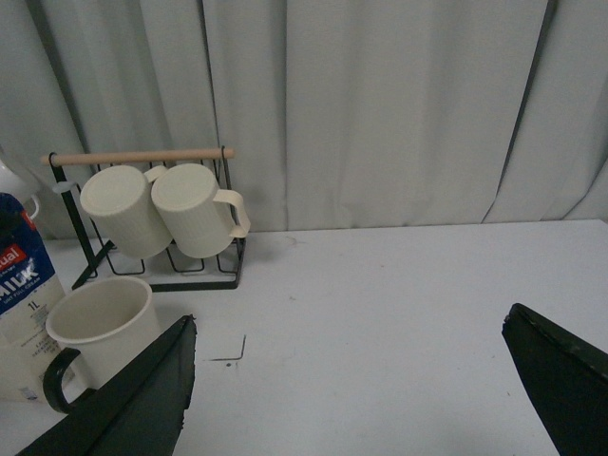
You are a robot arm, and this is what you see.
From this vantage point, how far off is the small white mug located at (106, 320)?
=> ~40.4 cm
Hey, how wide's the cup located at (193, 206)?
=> ~8.5 cm
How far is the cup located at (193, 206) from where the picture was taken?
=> ~41.4 cm
